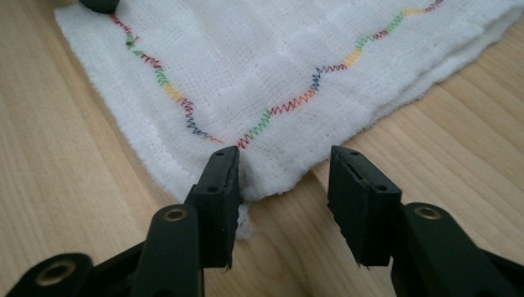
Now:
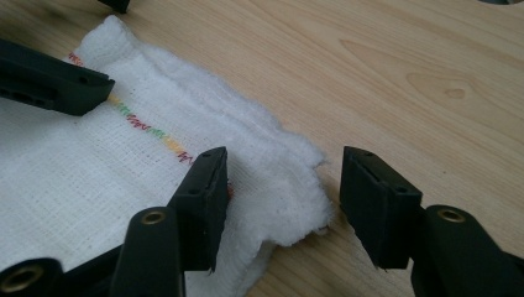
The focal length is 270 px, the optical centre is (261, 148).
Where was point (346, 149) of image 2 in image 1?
on the gripper
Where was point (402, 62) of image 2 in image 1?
out of view
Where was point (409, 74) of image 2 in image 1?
out of view
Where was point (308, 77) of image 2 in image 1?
out of view
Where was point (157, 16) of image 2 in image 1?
out of view
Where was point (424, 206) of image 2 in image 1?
on the gripper
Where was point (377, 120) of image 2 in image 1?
out of view
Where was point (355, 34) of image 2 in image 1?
out of view
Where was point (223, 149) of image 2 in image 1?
on the gripper
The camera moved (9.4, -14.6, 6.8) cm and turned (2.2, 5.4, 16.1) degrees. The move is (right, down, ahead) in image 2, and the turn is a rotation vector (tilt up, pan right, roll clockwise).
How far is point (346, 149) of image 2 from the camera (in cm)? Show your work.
Same point in image 1: it moves with the camera, so can't triangulate
Depth by eye ≈ 9.1 cm
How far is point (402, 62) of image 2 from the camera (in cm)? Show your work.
Same point in image 1: out of view, so can't triangulate
Depth by eye ≈ 14.0 cm
